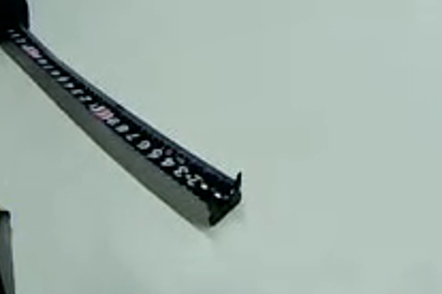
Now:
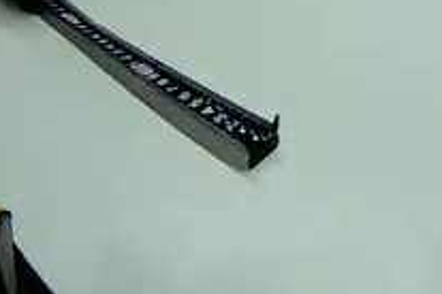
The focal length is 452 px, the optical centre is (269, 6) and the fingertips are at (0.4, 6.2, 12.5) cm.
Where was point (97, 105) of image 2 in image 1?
[55, 147]
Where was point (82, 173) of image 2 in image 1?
[37, 220]
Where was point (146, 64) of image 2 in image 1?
[106, 108]
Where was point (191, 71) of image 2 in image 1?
[151, 118]
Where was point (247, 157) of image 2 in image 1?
[208, 213]
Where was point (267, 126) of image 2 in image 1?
[230, 183]
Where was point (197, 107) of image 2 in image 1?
[157, 158]
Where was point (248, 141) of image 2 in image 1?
[209, 198]
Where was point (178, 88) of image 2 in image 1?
[138, 136]
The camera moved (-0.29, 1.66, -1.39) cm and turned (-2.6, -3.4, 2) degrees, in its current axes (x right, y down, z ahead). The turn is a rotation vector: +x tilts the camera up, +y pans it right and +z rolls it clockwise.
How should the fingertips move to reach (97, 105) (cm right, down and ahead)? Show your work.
Same point in image 1: (55, 147)
Lens distortion: too large to triangulate
Estimated depth ≈ 26.9 cm
Right of the camera ≈ -11.0 cm
Down from the camera ≈ 6.4 cm
From the fingertips = (right, down, depth) - fingertips = (-11.0, 6.4, 26.9) - (0.4, 6.2, 12.5) = (-11.4, 0.2, 14.4) cm
If I closed now, would that point be between the fingertips? no
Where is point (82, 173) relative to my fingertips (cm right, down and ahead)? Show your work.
Same point in image 1: (37, 220)
Lens distortion: too large to triangulate
Estimated depth ≈ 22.3 cm
Right of the camera ≈ -10.4 cm
Down from the camera ≈ 9.3 cm
From the fingertips = (right, down, depth) - fingertips = (-10.4, 9.3, 22.3) - (0.4, 6.2, 12.5) = (-10.8, 3.1, 9.8) cm
If I closed now, would that point be between the fingertips? no
